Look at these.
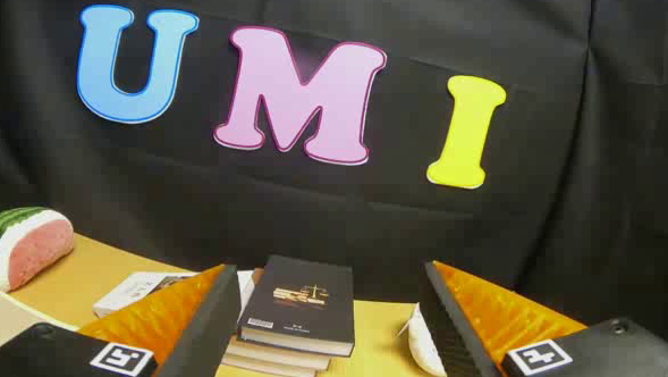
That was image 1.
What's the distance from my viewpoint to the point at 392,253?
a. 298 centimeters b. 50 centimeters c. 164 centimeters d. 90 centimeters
d.
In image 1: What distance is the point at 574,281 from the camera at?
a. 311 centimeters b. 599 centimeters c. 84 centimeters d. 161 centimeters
c.
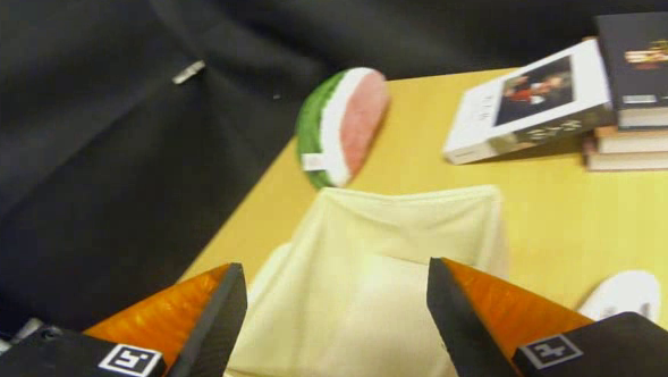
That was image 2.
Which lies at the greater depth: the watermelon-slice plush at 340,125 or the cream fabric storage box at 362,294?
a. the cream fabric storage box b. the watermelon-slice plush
b.
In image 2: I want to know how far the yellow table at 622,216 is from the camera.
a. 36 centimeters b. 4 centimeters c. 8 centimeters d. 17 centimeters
a.
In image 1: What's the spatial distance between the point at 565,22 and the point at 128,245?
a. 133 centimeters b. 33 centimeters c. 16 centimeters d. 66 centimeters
a.
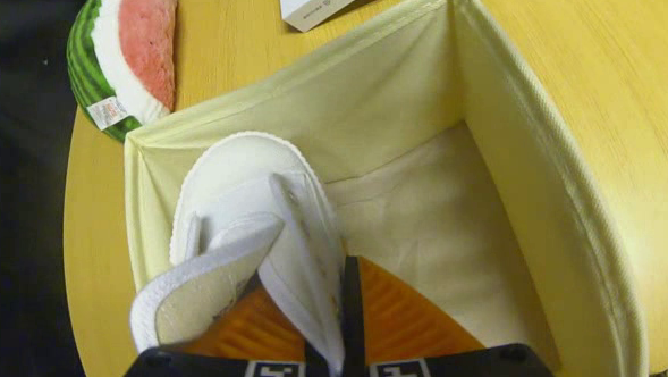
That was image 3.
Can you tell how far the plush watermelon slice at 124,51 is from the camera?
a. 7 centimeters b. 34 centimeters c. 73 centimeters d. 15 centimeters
b.
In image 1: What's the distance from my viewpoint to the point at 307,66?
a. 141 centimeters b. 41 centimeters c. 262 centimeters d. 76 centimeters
d.
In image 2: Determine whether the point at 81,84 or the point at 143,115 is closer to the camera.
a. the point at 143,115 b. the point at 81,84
b.
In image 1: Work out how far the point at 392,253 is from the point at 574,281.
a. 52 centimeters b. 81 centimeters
a.
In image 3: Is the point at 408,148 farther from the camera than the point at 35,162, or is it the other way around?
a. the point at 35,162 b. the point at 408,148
a.
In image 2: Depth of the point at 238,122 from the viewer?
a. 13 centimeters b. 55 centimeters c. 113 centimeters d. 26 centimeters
c.
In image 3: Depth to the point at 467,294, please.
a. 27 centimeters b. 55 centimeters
a.
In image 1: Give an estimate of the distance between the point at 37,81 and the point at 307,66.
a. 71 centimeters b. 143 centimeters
a.
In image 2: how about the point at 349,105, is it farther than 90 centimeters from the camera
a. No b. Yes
a.
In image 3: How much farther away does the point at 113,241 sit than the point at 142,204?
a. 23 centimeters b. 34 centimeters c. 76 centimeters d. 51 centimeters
a.
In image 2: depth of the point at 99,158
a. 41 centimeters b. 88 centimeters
b.
